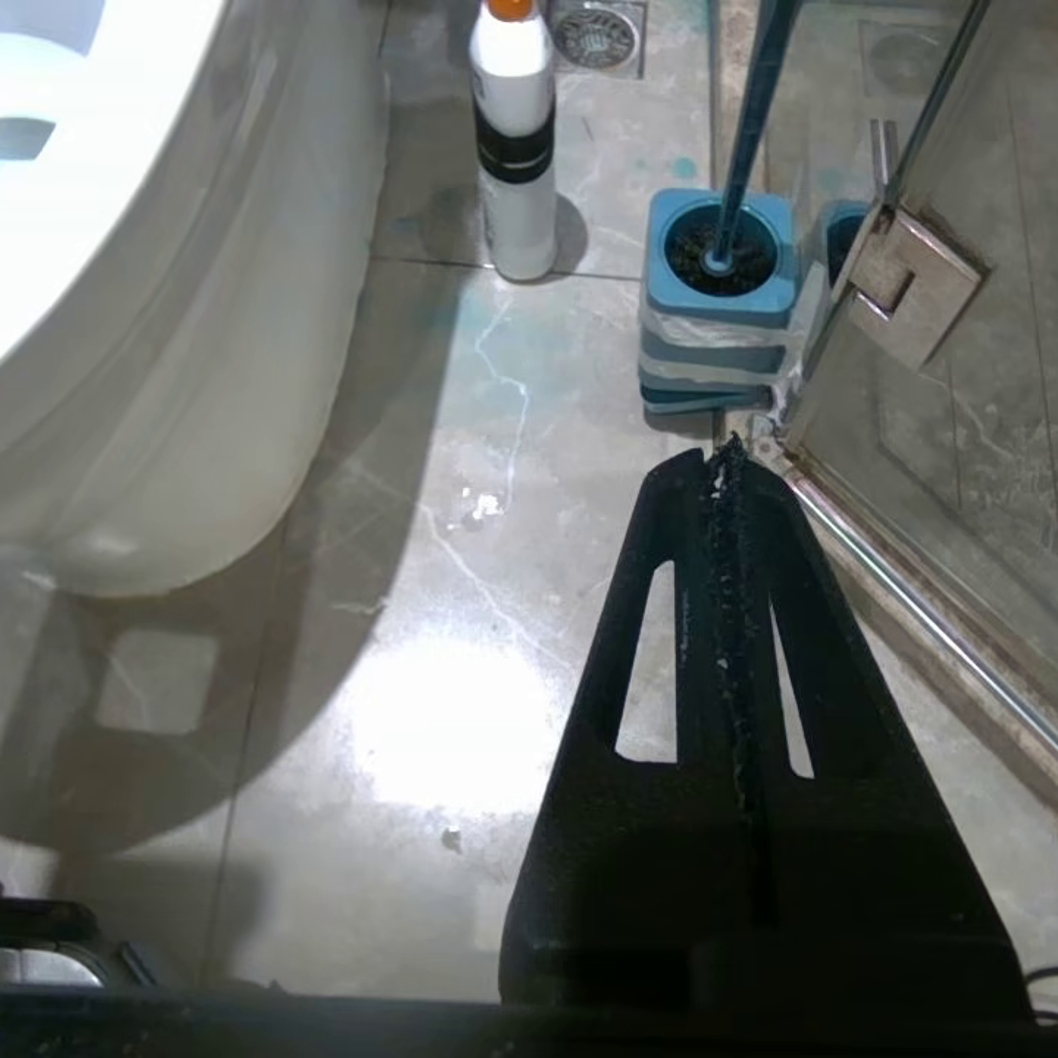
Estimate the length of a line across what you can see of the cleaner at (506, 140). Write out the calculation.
True size ≈ 5.3 cm
Endpoints: (478, 142), (553, 139)
Size in pixels = √((553 - 478)² + (142 - 139)²) = 75 px
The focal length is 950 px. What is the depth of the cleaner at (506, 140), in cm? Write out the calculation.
Distance from the camera = focal length × true size / size in pixels = 950 × 5.3 / 75 = 67.1 cm
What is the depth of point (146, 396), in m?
0.462
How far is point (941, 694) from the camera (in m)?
0.692
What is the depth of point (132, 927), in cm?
63.4
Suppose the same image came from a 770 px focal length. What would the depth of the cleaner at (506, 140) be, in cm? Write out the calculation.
Distance from the camera = focal length × true size / size in pixels = 770 × 5.3 / 75 = 54.4 cm
